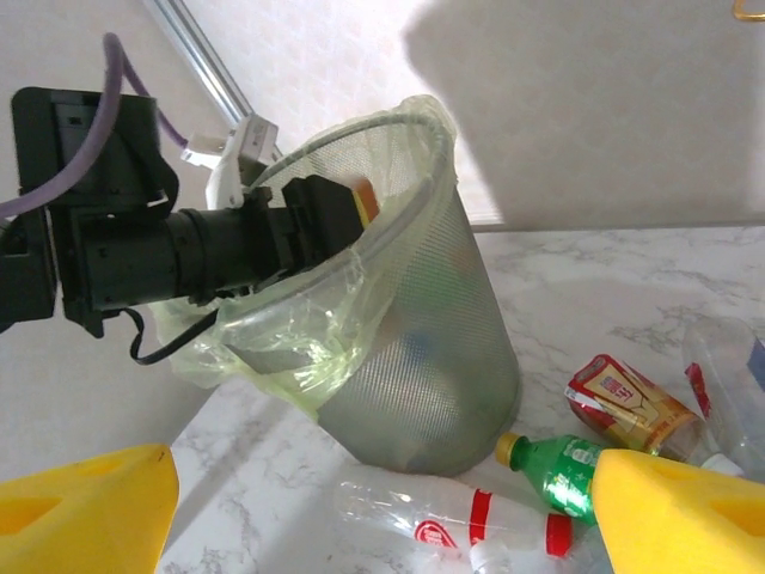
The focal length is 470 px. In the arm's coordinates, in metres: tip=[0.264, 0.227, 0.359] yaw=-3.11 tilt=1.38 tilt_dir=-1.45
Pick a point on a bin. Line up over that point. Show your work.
Bin: at (442, 335)
Where the gripper would land: below the image
Gap right in the image ≈ -0.027 m
Gap up in the image ≈ 0.200 m
Image right, in the arm's axes = (cos(yaw), sin(yaw)) = (cos(-3.11), sin(-3.11)) = (-1.000, -0.032)
Image up, in the arm's axes = (-sin(yaw), cos(yaw)) = (0.032, -1.000)
Move = gap right × image right + gap up × image up = -0.027 × (-1.000, -0.032) + 0.200 × (0.032, -1.000) = (0.033, -0.199) m
Goal = tip + move = (0.264, 0.227) + (0.033, -0.199) = (0.297, 0.028) m
Distance to move = √(0.033² + (-0.199)²) = 0.202 m
Lined up before moving (within 0.02 m)? 0.202 ≥ 0.02, so no
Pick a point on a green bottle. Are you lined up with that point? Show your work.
Green bottle: at (562, 466)
Where the gripper would land: below the image
Gap right in the image ≈ 0.016 m
Gap up in the image ≈ 0.157 m
Image right, in the arm's axes = (cos(yaw), sin(yaw)) = (cos(-3.11), sin(-3.11)) = (-1.000, -0.032)
Image up, in the arm's axes = (-sin(yaw), cos(yaw)) = (0.032, -1.000)
Move = gap right × image right + gap up × image up = 0.016 × (-1.000, -0.032) + 0.157 × (0.032, -1.000) = (-0.011, -0.158) m
Goal = tip + move = (0.264, 0.227) + (-0.011, -0.158) = (0.253, 0.069) m
Distance to move = √((-0.011)² + (-0.158)²) = 0.158 m
Lined up (within 0.02 m)? 0.158 ≥ 0.02, so no
